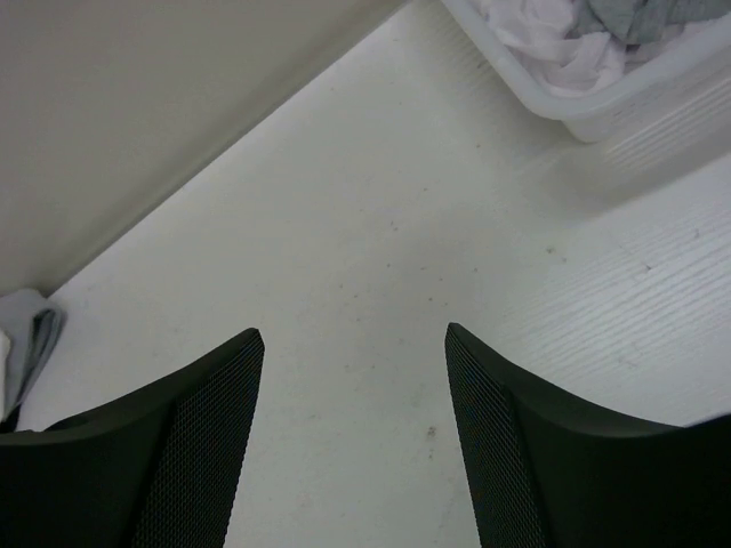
Q1. What should the robot do to move the basket at (595, 109) to where the clothes at (641, 17) is? Give the distances along the camera's left/right, up/down and forward/back. (Unit: centimetres)
A1. right by 5.6; up by 8.2; forward by 4.4

Q2. State which way the pale pinkish-white cloth at (545, 43) must move sideways for it to be horizontally centred in the photo.
A2. left

Q3. Moving 42 centimetres along the pointing direction, do the gripper's fingertips undershoot the pale pinkish-white cloth at (545, 43)? Write 1 for yes and 0 for no.
A3. 0

